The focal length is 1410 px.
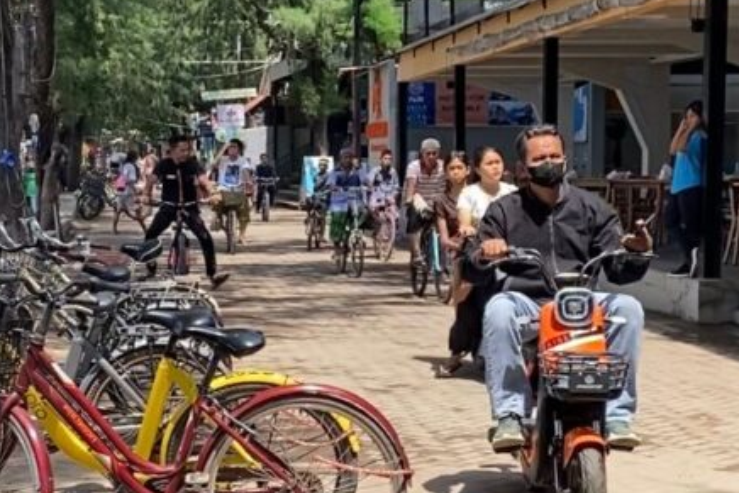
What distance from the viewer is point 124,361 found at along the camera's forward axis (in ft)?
20.1

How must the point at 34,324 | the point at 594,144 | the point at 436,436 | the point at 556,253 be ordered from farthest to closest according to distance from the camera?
the point at 594,144 > the point at 436,436 > the point at 556,253 > the point at 34,324

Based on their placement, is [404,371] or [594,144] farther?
[594,144]

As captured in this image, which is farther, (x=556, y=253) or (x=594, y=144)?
(x=594, y=144)

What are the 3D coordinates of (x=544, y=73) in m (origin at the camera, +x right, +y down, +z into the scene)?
(2.34, -2.31, 18.94)

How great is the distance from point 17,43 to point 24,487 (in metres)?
18.5

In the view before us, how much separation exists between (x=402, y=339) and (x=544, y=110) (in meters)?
7.72

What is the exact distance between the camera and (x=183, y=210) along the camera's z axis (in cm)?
1512

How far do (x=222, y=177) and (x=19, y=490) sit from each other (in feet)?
60.6

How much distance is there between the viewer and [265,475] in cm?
521

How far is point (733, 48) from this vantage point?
18.2 metres

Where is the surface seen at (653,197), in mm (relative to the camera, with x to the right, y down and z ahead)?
(3849, -666, 19304)

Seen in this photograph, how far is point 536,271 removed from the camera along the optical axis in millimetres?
6570

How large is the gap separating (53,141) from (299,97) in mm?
20515

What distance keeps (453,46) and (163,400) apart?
58.0ft

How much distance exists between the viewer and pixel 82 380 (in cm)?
584

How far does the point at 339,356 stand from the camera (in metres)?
11.3

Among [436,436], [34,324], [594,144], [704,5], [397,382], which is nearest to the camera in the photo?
[34,324]

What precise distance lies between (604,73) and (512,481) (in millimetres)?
17717

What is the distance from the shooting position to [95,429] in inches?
209

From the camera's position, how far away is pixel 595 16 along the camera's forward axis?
48.6 ft

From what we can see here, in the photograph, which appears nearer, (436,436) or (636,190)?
(436,436)

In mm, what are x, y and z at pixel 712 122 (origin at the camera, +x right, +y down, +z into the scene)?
(3239, -1168, 13468)
